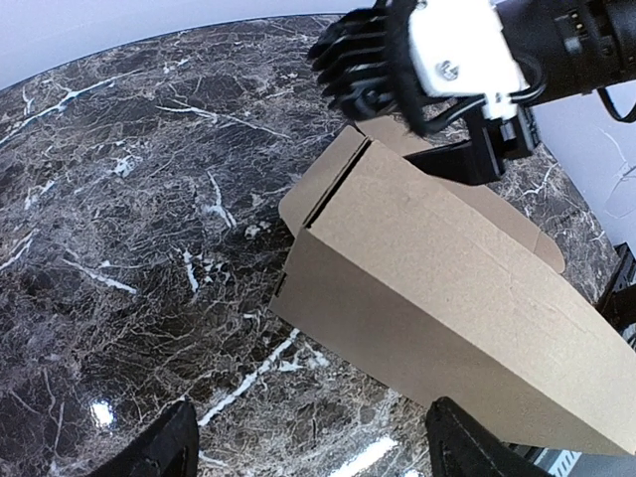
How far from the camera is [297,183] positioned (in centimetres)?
35.8

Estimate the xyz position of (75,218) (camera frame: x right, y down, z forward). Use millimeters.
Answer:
(-233, -22, 283)

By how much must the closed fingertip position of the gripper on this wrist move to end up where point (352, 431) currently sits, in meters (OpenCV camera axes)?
(0.035, 0.112, 0.169)

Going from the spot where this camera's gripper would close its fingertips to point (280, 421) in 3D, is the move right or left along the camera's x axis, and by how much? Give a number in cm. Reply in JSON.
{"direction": "left", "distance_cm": 2.6}

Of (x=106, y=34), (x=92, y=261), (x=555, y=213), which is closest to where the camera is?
(x=92, y=261)

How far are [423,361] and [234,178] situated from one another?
10.14 inches

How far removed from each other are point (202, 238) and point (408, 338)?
0.710 ft

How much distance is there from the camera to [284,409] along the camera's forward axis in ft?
0.850

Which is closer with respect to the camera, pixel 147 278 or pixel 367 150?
pixel 367 150

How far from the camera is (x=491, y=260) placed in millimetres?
143

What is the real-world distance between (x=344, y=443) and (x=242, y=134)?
33.5 centimetres

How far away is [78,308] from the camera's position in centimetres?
25.0

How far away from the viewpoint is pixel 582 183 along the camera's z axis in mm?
553

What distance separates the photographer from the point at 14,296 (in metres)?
0.234

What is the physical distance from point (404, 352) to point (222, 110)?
1.112ft

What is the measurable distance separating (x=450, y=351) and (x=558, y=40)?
15.1 cm

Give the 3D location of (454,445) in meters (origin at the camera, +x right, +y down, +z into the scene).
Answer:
(0.039, 0.054, 0.073)

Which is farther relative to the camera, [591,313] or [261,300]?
[261,300]

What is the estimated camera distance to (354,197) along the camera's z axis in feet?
0.469

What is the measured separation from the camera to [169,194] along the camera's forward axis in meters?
0.320

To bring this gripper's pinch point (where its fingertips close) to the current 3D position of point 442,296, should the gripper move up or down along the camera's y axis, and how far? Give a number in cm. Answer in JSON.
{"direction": "up", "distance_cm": 3.0}

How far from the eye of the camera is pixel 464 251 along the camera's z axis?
143mm

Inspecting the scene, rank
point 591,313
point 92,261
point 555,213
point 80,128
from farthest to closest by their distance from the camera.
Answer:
point 555,213, point 80,128, point 92,261, point 591,313

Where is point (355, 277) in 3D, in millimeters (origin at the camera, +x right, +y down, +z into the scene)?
(19, 16, 143)

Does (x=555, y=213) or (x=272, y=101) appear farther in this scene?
(x=555, y=213)

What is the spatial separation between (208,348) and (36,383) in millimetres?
165

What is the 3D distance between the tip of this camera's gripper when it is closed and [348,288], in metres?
0.071
